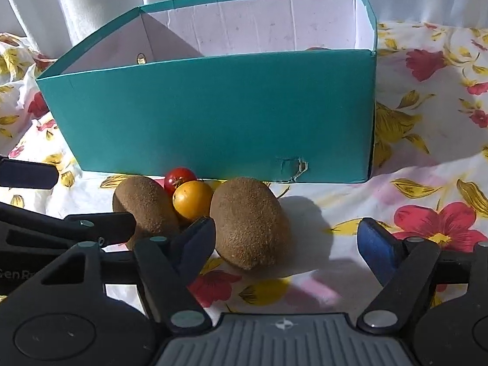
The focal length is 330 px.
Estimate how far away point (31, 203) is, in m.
0.26
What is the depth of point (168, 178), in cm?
24.1
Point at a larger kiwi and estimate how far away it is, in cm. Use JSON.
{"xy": [254, 236], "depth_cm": 18.1}
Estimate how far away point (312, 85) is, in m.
0.20
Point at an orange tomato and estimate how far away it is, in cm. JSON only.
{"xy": [193, 196], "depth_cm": 21.9}
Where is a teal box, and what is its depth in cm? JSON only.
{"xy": [217, 85], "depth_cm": 20.6}
